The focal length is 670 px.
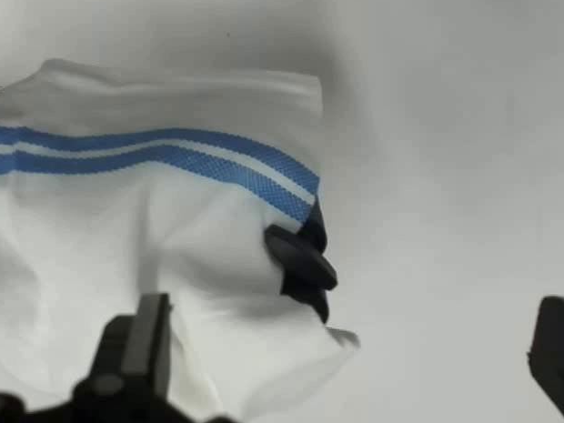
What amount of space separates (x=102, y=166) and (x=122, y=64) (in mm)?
255

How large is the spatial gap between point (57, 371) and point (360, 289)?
13.51 inches

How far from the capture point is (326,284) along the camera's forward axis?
0.298 metres

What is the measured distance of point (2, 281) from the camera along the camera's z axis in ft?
0.872

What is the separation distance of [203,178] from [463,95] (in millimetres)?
292

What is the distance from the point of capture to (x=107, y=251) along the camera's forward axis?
0.860 feet

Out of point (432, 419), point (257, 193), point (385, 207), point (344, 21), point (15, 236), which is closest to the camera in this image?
point (15, 236)

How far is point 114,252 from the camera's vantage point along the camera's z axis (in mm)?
263

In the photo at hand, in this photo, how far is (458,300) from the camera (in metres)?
0.582

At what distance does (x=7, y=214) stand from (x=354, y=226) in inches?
13.41

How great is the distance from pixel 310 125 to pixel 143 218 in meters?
0.098

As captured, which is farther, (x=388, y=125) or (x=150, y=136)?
(x=388, y=125)

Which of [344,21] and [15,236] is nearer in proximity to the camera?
[15,236]

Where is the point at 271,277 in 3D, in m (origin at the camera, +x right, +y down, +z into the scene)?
(-0.005, 0.029, 0.294)

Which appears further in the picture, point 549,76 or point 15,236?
point 549,76

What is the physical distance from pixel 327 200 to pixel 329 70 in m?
0.104

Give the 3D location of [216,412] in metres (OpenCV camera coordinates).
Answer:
(-0.028, 0.087, 0.284)

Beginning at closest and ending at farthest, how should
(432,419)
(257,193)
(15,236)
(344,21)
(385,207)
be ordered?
1. (15,236)
2. (257,193)
3. (344,21)
4. (385,207)
5. (432,419)

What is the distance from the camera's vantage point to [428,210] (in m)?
0.549

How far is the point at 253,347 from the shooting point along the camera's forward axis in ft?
0.888

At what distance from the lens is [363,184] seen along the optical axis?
54.0 cm

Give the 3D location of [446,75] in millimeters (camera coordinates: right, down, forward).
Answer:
(118, -99, 504)

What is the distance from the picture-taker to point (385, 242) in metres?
0.561
